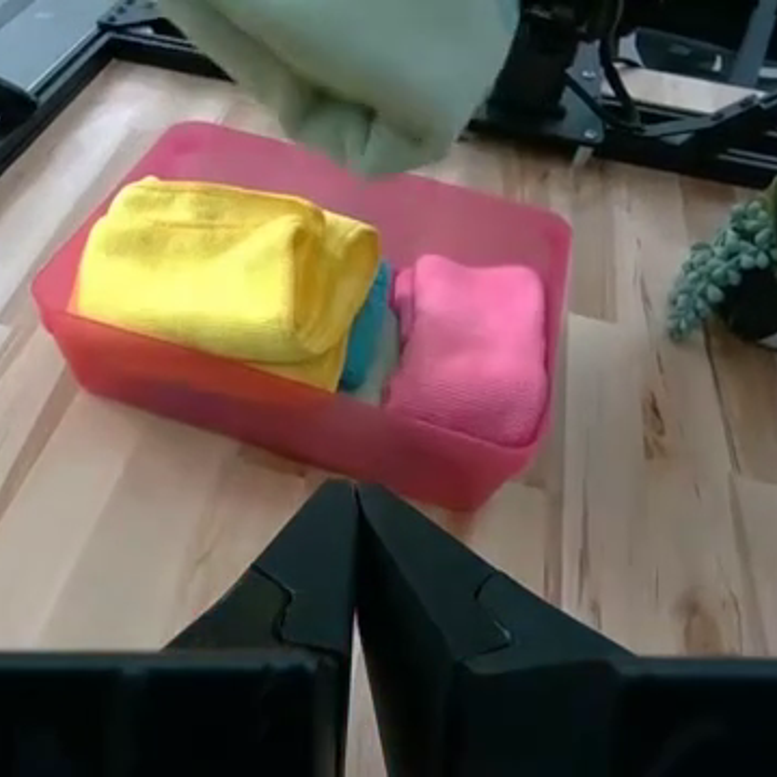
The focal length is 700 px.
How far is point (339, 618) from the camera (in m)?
0.064
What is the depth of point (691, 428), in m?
0.396
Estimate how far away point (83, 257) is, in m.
0.352
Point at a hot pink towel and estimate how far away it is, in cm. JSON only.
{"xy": [471, 387], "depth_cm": 32.3}
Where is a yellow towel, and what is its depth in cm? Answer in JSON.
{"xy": [225, 270], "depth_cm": 32.2}
